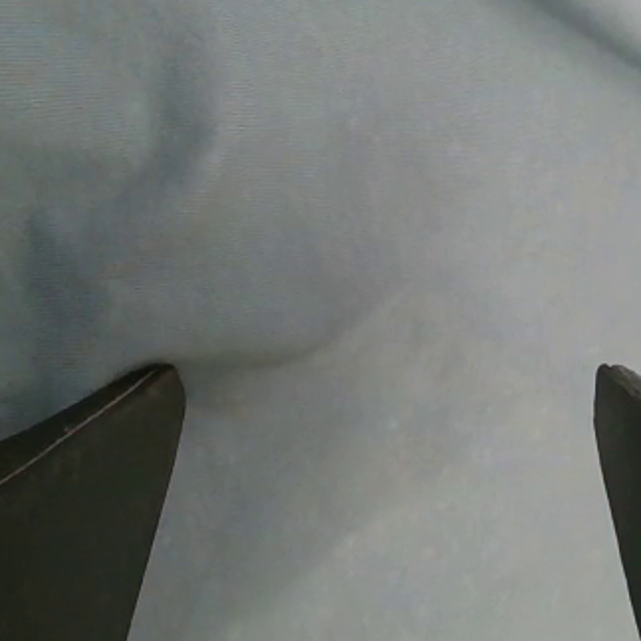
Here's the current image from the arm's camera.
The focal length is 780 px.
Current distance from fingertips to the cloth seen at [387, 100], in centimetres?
6.6 centimetres.
